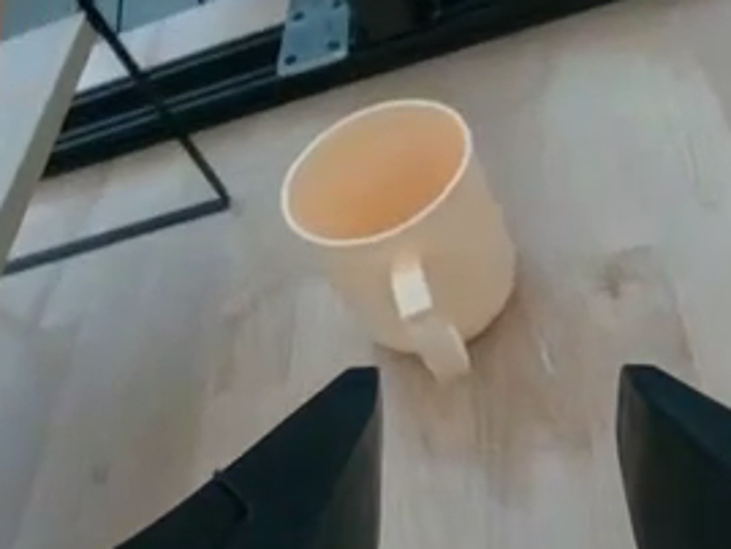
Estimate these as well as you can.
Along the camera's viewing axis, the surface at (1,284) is 600 millimetres out.
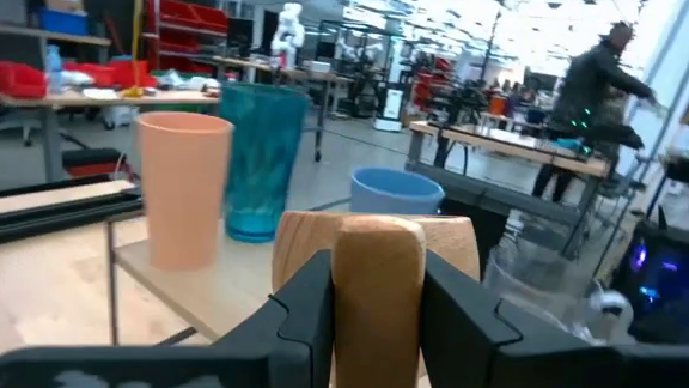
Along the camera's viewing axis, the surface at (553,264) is 315 millimetres out.
